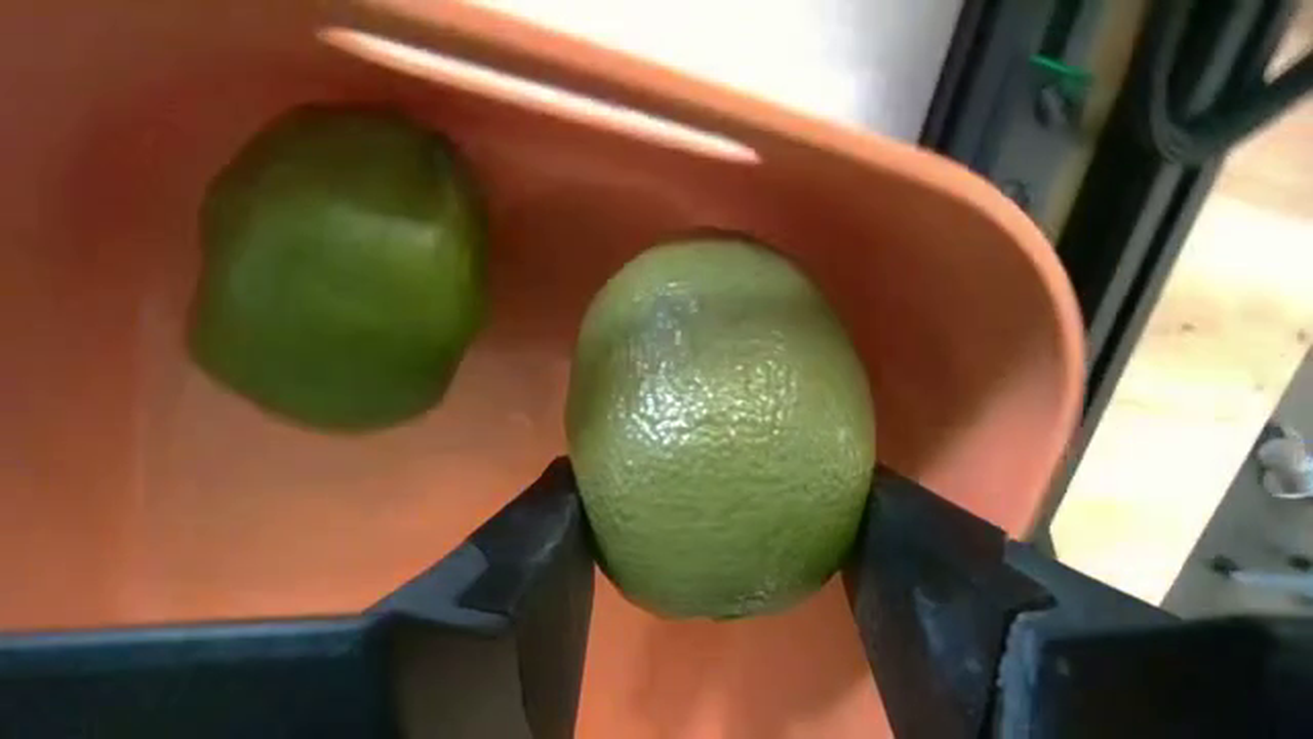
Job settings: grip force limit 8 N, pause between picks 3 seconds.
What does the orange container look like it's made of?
It looks like it's made of smooth plastic.
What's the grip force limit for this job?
8 N
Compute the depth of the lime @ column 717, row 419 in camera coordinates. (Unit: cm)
8.1
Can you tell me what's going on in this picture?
A dark two-fingered gripper is holding a round green fruit over an orange container, with another green object lying inside it.
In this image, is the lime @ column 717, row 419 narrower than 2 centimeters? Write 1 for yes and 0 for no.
0
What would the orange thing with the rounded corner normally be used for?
It's normally used for holding or storing things.
